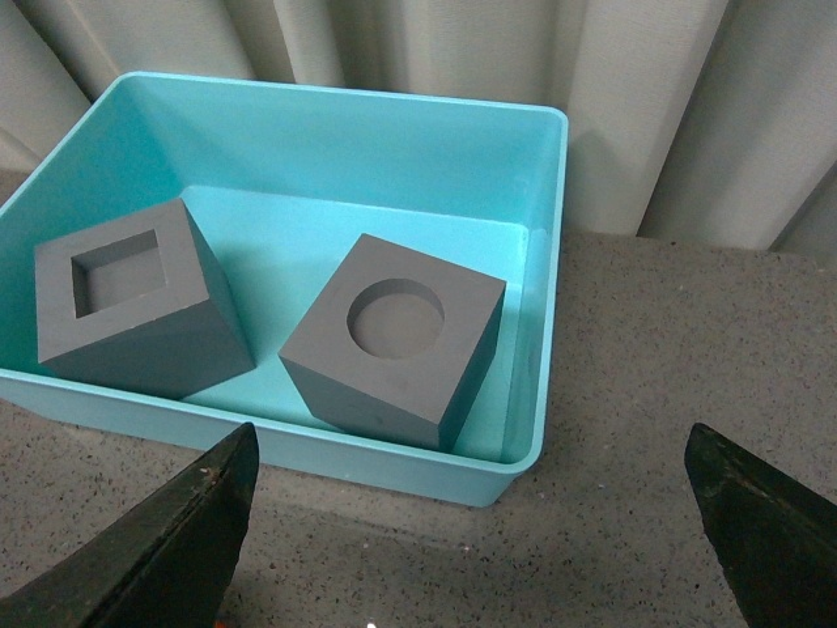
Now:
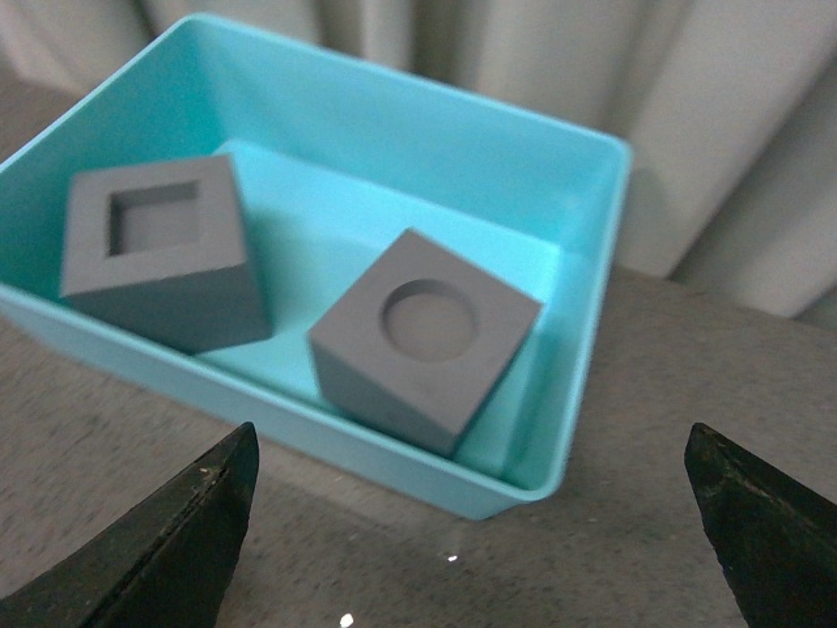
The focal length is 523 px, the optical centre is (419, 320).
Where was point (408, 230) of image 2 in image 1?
[362, 237]
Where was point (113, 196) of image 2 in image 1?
[75, 260]
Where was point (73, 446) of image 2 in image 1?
[81, 508]
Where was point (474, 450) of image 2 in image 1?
[470, 438]
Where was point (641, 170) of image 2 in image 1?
[586, 134]
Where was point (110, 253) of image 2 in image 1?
[80, 314]
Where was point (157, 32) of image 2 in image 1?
[96, 97]
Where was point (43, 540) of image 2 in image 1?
hidden
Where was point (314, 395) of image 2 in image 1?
[305, 415]
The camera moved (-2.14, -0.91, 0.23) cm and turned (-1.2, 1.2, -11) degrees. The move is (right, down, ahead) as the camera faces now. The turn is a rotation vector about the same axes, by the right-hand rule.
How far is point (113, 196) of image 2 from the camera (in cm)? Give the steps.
Match in image 1: (75, 260)
Lens distortion: small
With the camera's turn undone = (75, 260) rotated by (1.2, -1.2, 11) degrees = (77, 181)
Shift in x = 77 - 113 = -36 px
Pixels from centre = 77 - 419 = -342 px
Depth = (focal length * move right - pixels from centre * move ahead) / shift = (523 * (-2.14) - (-342) * 0.23) / (-36) = (-1119.22 - (-78.66)) / (-36) = -1040.56 / (-36) = 28.9 cm
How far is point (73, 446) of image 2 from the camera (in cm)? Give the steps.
Match in image 1: (81, 508)
Lens distortion: small
With the camera's turn undone = (81, 508) rotated by (1.2, -1.2, 11) degrees = (38, 429)
Shift in x = 38 - 73 = -35 px
Pixels from centre = 38 - 419 = -381 px
Depth = (focal length * move right - pixels from centre * move ahead) / shift = (523 * (-2.14) - (-381) * 0.23) / (-35) = (-1119.22 - (-87.63)) / (-35) = -1031.59 / (-35) = 29.5 cm
